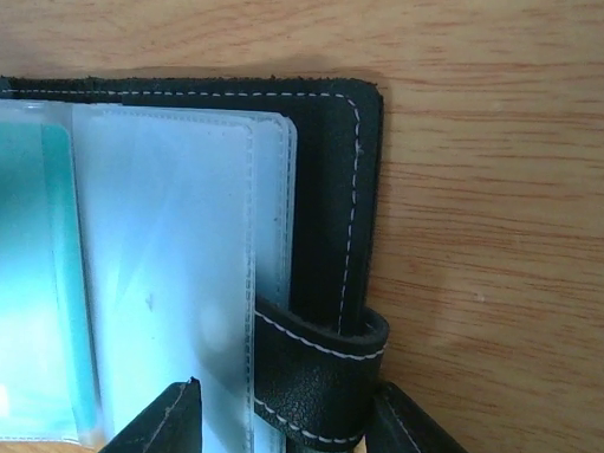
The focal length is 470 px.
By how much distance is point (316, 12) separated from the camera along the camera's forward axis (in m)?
0.082

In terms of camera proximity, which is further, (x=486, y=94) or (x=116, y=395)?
(x=116, y=395)

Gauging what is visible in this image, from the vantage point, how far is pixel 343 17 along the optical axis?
0.080m

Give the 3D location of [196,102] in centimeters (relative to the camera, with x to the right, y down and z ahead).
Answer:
(-2.2, -2.5, 9.5)

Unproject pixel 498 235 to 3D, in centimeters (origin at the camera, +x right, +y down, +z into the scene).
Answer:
(3.2, 0.2, 7.7)

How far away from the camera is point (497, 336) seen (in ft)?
0.265

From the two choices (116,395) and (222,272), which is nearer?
(222,272)

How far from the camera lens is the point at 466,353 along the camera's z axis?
8.4 cm

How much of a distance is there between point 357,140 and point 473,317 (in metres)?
0.037

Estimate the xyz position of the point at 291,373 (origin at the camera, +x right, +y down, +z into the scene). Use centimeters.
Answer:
(-0.2, 2.6, 8.1)

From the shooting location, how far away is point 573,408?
78mm

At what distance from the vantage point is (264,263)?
84 mm

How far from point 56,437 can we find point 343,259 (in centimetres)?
10.6

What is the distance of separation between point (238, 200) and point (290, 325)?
0.078ft

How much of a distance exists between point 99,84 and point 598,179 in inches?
4.03

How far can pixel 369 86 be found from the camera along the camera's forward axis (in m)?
0.079

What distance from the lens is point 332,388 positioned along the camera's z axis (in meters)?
0.078

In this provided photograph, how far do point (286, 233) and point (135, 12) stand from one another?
0.061 meters

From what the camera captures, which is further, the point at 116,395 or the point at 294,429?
the point at 116,395

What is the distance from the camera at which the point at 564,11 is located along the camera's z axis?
0.067 metres

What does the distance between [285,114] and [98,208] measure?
0.050 meters
